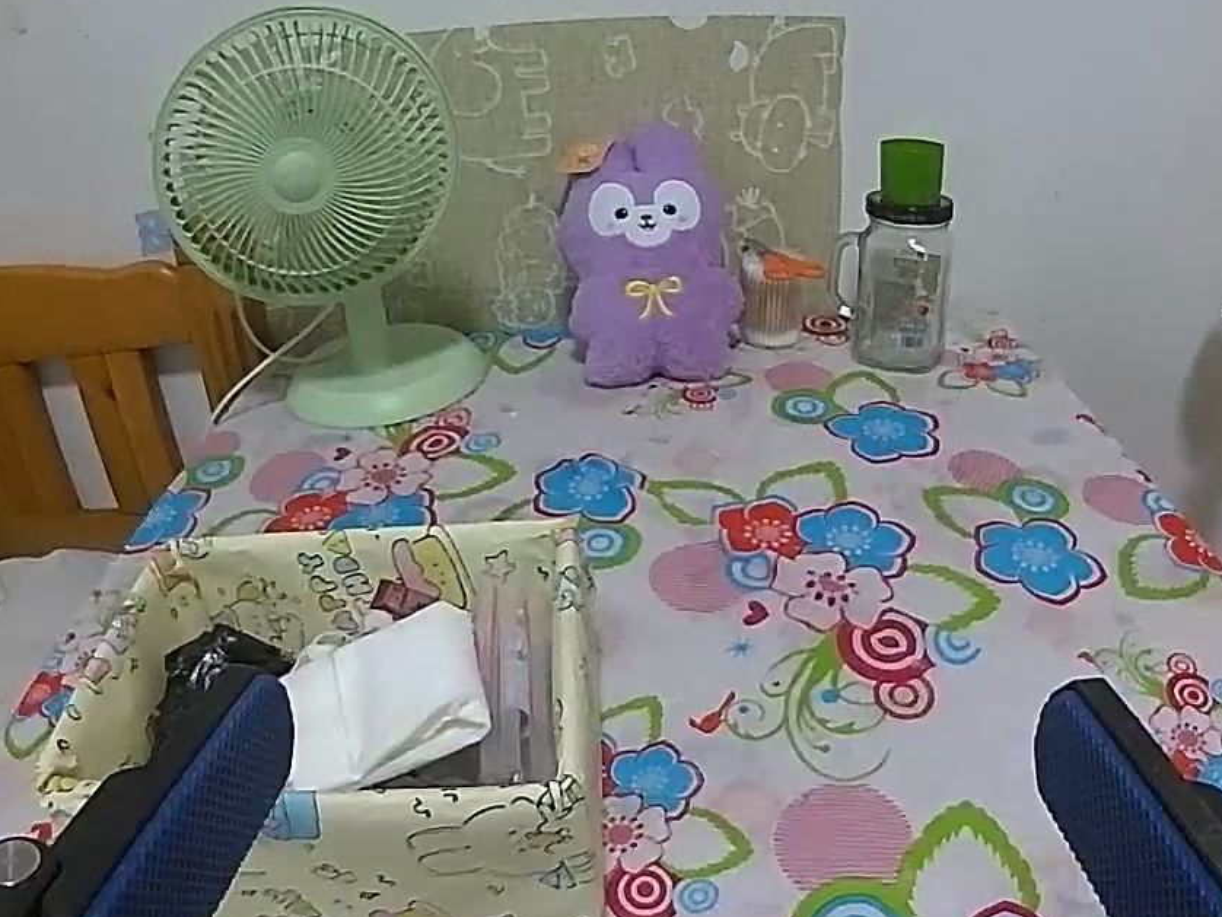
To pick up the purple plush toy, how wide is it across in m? 0.125 m
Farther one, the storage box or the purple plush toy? the purple plush toy
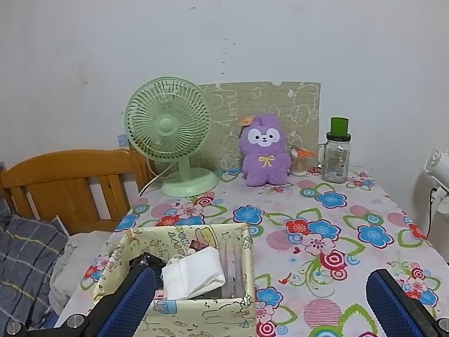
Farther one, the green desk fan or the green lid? the green lid
